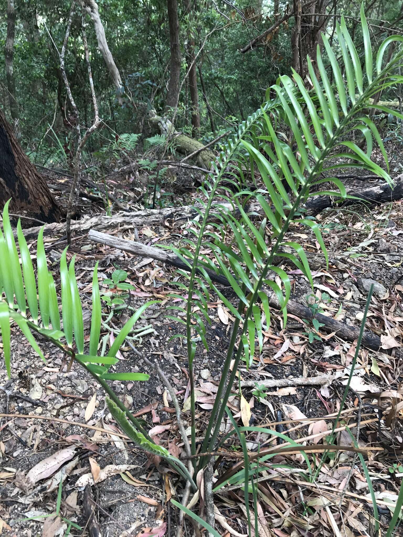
Between the dead log at (273, 300) and the pink-tinged fallen leaf at (103, 474), the more distant from the lens is the dead log.
The maximum extent of the dead log at (273, 300) is roughly 129.1 cm.
The span of the dry brown leaf at (50, 464) from edge to edge is 4.4 cm.
Taking its longest dimension, the pink-tinged fallen leaf at (103, 474) measures about 17.1 cm.
For the pink-tinged fallen leaf at (103, 474), the width is 3.1 cm.
